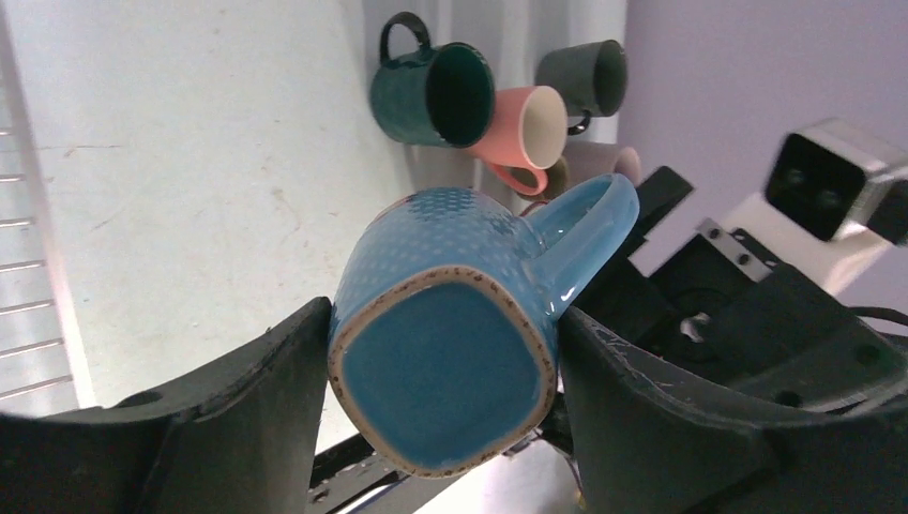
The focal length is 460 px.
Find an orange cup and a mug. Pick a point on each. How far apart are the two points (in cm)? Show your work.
Orange cup: at (521, 144), depth ≈ 44.5 cm
Mug: at (465, 277), depth ≈ 10.1 cm
Gap across the image ≈ 13.1 cm
Depth gap = 44.5 − 10.1 = 34.4 cm
Straight-line distance = √(gap across the image² + depth gap²) = √(13.1² + 34.4²) = 36.8 cm
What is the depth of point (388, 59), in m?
0.421
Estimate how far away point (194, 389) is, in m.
0.077
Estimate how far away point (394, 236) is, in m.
0.119
